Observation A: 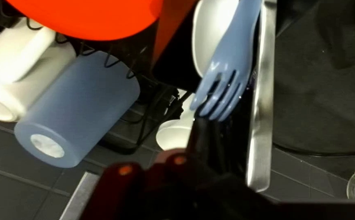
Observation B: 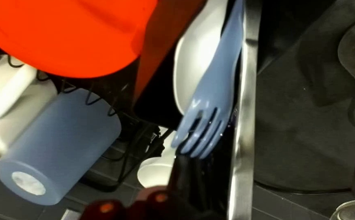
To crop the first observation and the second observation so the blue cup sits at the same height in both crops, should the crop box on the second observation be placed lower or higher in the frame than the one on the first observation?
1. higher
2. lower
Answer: 2.
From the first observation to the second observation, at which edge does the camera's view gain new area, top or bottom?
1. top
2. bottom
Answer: 1.
